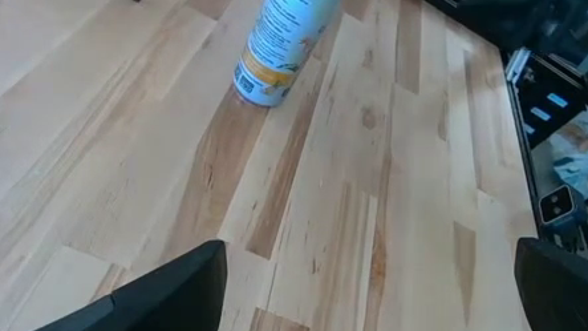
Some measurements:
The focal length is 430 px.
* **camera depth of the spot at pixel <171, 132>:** 37.2 cm
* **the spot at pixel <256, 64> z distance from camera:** 39.9 cm
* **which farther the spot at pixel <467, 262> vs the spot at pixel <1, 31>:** The spot at pixel <467, 262>
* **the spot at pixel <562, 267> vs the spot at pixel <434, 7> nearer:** The spot at pixel <562, 267>
